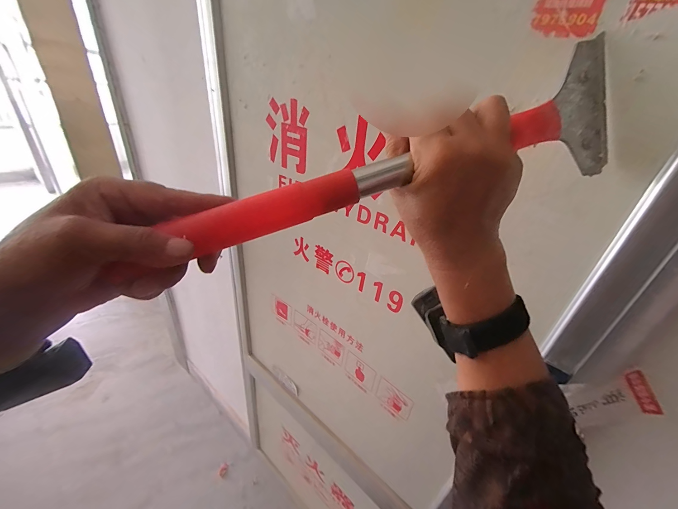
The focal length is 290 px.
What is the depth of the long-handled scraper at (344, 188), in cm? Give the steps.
Edges: (156, 231), (604, 36)
Real size ≈ 35.2 cm
Size in the image = √((604 − 156)² + (231 − 36)²) = 489 px
Distance = focal length × real size / size in the image = 290 × 35.2 / 489 = 20.9 cm
